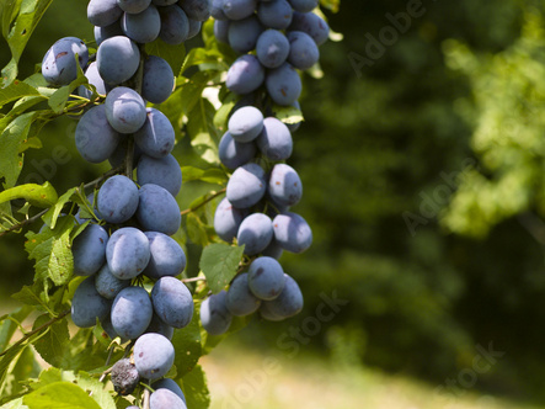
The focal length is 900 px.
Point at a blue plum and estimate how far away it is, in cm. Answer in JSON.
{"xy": [96, 136], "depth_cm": 62.5}
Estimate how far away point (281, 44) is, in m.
0.844
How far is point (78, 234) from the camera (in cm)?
60.4
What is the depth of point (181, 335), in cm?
69.4
